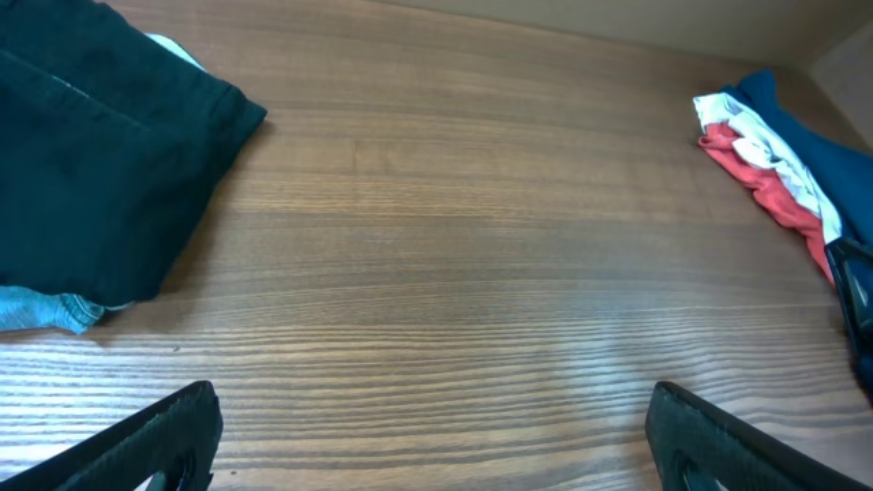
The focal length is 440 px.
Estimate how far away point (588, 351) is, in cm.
43.6
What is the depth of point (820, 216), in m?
0.60
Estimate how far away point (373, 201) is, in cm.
46.1
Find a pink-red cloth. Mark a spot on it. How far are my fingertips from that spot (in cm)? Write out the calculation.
Where the fingertips would meet: pixel (433, 403), depth ~ 9.5 cm
Pink-red cloth: pixel (771, 195), depth ~ 62.5 cm
Forward = object depth - fingertip depth = 62.5 - 9.5 = 53.0 cm
Right of the fingertips ~ 47.7 cm
Down from the fingertips ~ -10.7 cm
Distance = sqrt(forward**2 + right**2 + down**2) = sqrt(53.0**2 + 47.7**2 + (-10.7)**2) = 72.1 cm
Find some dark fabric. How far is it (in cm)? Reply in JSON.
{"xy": [126, 128], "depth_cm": 35.3}
